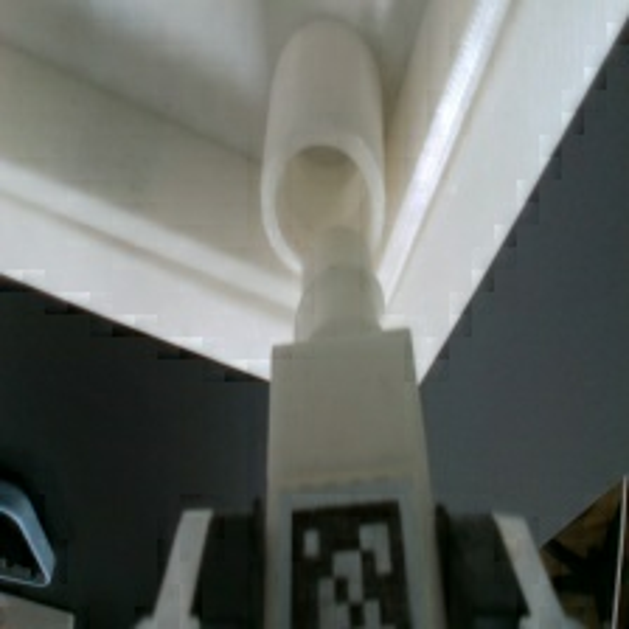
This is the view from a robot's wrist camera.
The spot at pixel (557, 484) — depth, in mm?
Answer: 235 millimetres
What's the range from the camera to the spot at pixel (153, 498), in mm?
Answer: 259 millimetres
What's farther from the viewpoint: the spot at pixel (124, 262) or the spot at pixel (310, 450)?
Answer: the spot at pixel (124, 262)
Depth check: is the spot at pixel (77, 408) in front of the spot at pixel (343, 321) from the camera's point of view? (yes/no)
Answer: no
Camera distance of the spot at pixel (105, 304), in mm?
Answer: 127 millimetres
